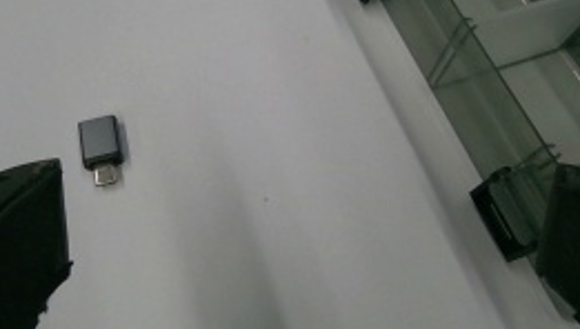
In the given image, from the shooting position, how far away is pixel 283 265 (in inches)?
6.74

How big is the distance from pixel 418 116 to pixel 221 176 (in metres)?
0.082

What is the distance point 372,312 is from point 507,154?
0.224ft

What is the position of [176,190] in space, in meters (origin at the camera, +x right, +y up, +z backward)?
(-0.042, -0.009, -0.178)

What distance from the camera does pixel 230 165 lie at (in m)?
0.183

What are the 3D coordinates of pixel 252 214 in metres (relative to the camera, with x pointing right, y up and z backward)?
(-0.014, -0.018, -0.177)

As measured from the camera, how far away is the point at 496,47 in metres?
0.183

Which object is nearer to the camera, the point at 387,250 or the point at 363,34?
the point at 387,250

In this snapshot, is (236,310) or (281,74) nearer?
(236,310)

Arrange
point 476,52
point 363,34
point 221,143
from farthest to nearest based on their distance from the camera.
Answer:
point 363,34 > point 221,143 > point 476,52

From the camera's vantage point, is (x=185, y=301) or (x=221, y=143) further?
(x=221, y=143)

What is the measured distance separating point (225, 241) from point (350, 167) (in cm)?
5.4

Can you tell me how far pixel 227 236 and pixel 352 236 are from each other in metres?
0.044

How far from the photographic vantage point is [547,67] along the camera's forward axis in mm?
206

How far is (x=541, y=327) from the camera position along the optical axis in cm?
16.9

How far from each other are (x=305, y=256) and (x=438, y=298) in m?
0.047

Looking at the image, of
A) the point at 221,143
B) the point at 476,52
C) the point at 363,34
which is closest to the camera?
the point at 476,52

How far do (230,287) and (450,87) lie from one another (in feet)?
0.356

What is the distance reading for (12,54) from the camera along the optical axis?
0.195 metres

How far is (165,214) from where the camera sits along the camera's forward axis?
6.89 inches

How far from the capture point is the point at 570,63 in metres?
0.207

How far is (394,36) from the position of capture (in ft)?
0.688

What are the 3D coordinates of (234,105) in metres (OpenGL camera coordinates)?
(-0.023, 0.024, -0.193)
